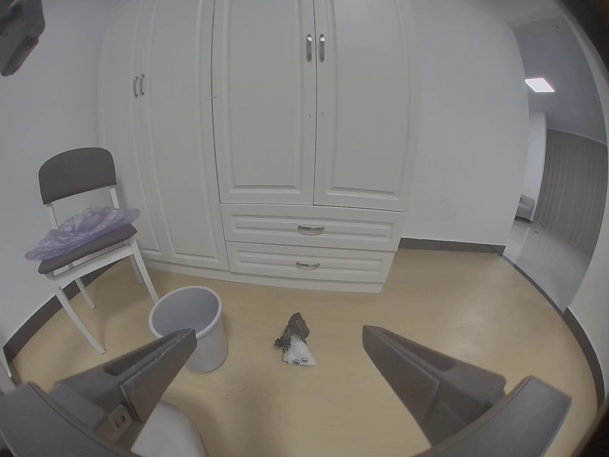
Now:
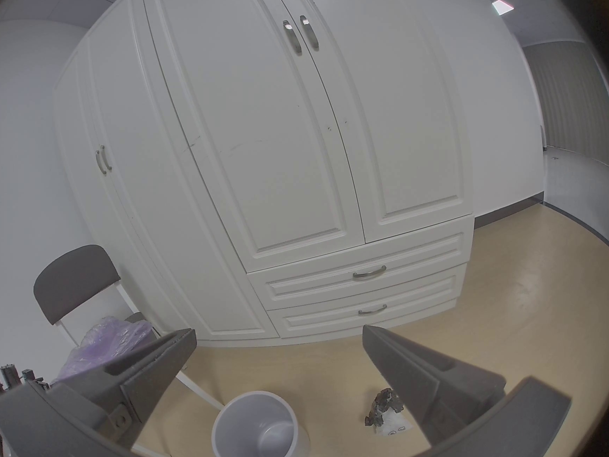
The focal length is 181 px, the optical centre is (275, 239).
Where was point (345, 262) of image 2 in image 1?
[294, 214]
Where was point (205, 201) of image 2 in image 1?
[208, 139]
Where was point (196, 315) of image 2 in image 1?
[168, 234]
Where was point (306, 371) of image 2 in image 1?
[242, 302]
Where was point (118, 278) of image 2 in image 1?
[114, 183]
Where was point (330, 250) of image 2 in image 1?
[286, 202]
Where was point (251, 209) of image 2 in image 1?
[240, 154]
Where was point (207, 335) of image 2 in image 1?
[170, 256]
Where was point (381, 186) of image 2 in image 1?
[334, 166]
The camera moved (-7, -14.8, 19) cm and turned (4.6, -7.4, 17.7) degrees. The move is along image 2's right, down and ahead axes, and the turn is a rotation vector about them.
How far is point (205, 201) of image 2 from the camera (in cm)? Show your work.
Match in image 1: (208, 139)
Lens distortion: too large to triangulate
Estimated depth ≈ 52.8 cm
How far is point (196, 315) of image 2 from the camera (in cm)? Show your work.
Match in image 1: (168, 234)
Lens distortion: too large to triangulate
Estimated depth ≈ 77.5 cm
